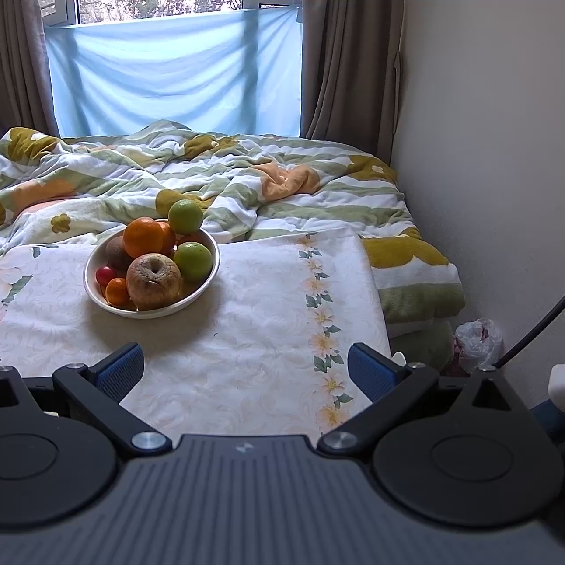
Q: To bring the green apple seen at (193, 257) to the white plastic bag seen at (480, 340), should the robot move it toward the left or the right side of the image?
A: right
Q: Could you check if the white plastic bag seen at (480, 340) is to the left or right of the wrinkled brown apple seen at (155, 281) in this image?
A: right
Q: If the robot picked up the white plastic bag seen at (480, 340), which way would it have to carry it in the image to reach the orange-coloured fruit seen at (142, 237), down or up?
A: up
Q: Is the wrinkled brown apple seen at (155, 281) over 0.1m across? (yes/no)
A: No
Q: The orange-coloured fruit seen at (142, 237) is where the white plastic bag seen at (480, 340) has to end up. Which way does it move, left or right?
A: left
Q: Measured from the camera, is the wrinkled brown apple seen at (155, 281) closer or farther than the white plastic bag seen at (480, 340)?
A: closer
